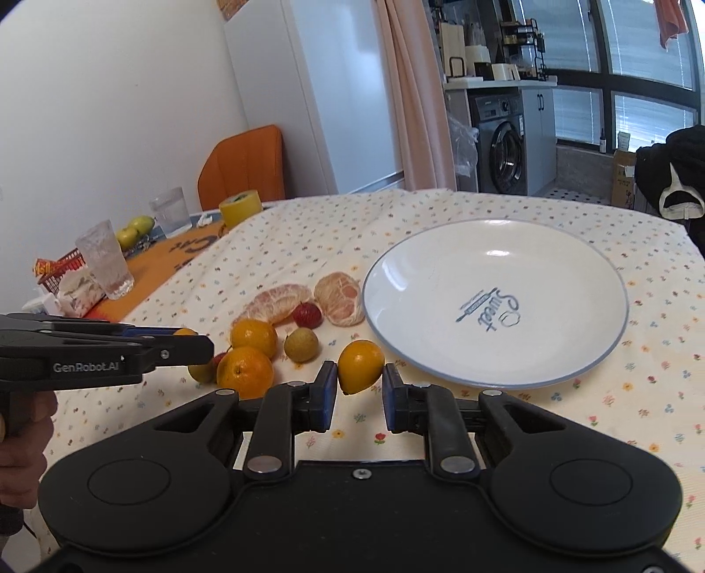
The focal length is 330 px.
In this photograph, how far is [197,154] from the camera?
1.17m

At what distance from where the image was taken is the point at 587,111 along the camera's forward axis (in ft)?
6.07

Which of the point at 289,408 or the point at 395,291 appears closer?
the point at 289,408

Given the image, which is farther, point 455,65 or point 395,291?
point 455,65

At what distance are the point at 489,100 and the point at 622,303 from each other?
1664mm

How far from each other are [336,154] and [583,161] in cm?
215.7

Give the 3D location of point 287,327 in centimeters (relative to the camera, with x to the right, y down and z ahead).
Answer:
(-6.9, 3.3, 29.8)

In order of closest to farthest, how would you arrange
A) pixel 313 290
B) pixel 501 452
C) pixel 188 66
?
pixel 501 452, pixel 313 290, pixel 188 66

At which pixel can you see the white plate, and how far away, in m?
(573,366), 0.158 m

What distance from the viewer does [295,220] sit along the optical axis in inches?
20.78

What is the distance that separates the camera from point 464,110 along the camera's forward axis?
53.38 inches

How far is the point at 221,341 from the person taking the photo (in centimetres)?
29.8

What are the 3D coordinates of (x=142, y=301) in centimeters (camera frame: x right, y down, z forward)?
(-31.9, 1.5, 40.2)

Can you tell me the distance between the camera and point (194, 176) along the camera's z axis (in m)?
1.21

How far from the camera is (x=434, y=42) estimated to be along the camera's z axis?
101.6cm

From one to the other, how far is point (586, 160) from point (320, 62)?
7.282 ft

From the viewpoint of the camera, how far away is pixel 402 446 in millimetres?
178

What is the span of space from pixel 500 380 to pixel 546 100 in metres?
2.53
